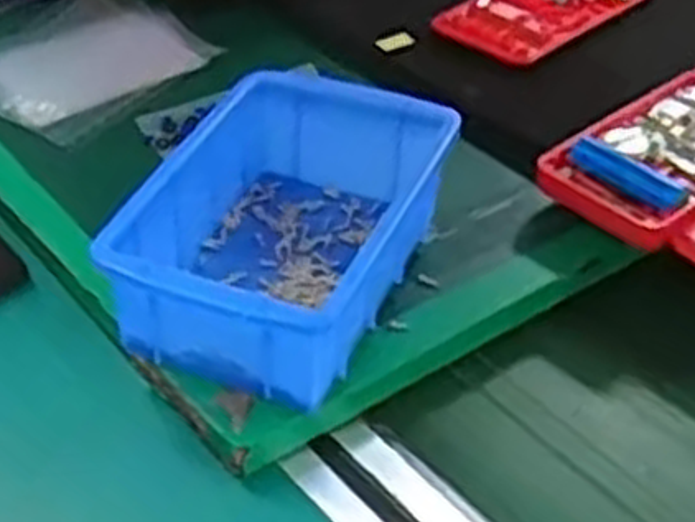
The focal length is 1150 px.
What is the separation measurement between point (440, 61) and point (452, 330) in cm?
19.0

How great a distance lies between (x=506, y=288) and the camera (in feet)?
1.61

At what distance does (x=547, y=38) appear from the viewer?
62.0 centimetres

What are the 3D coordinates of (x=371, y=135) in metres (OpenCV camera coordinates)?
(0.009, -0.054, 0.511)

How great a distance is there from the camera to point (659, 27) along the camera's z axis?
2.134ft

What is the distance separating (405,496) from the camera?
0.43m

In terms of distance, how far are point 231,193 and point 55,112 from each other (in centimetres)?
12.3

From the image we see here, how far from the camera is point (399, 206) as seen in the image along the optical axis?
1.446 ft

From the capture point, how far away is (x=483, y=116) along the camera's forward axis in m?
0.59

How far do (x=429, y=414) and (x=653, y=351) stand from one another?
10.0 centimetres

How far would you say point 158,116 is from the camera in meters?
0.58

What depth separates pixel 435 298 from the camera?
482mm

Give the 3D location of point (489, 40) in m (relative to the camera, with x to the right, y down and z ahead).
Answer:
(0.071, -0.112, 0.615)

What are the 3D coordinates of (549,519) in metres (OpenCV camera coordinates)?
(0.072, 0.094, 0.430)

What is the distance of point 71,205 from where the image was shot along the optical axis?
53.5 centimetres

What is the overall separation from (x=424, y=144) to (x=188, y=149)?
0.10 m

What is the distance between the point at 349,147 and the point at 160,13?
18.6cm

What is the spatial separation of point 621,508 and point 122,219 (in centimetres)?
21.3
